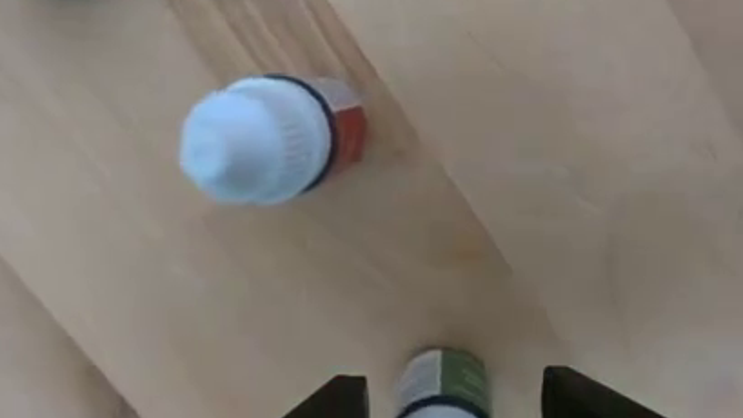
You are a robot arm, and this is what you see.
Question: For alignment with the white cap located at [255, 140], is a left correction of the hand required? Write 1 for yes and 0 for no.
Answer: 1

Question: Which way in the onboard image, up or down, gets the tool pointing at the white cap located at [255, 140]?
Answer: up

